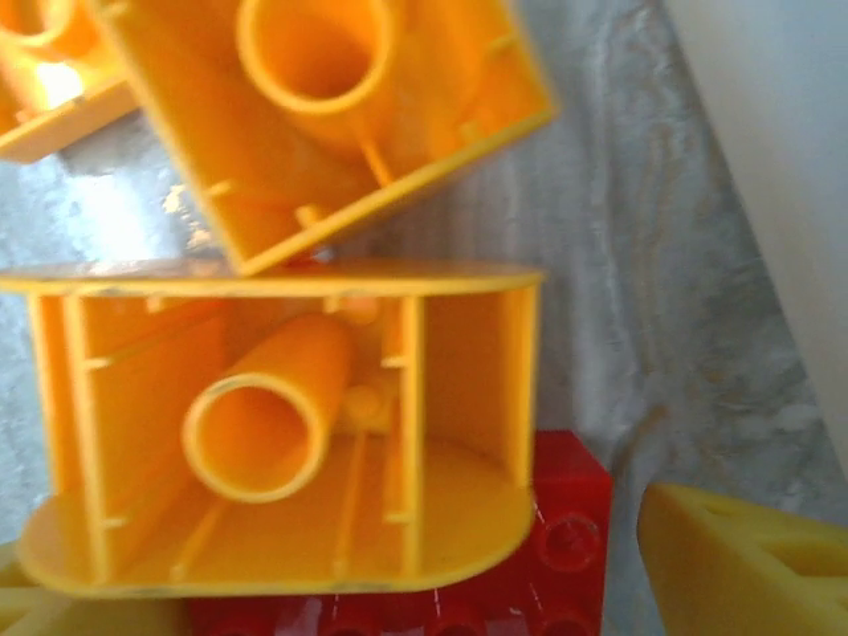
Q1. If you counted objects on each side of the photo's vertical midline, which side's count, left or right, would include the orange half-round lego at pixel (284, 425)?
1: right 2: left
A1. 2: left

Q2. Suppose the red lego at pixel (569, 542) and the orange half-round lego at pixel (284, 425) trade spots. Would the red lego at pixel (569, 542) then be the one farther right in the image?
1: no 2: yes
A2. 1: no

